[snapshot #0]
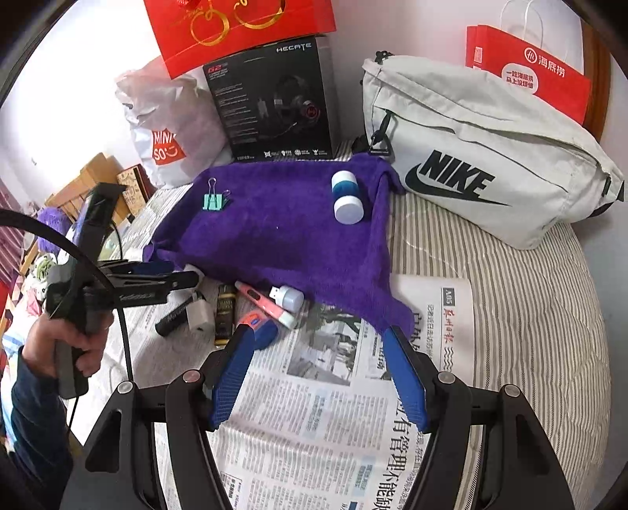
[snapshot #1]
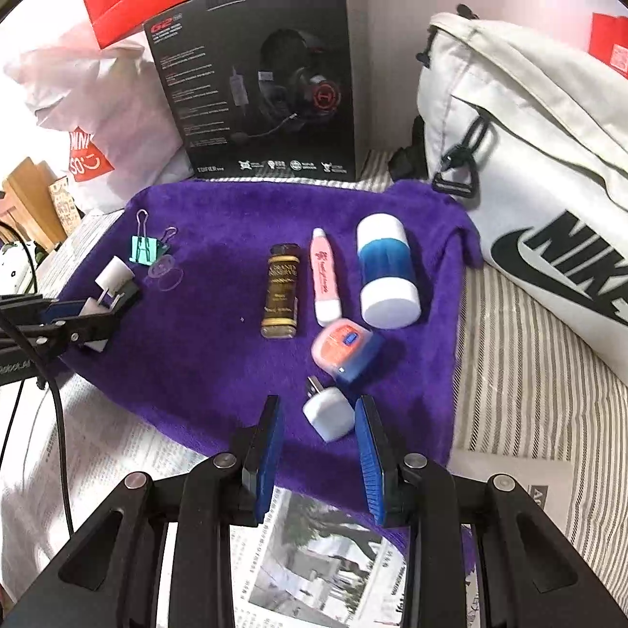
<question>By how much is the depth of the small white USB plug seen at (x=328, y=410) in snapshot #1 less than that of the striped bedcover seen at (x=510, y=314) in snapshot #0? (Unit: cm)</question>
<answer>5.5 cm</answer>
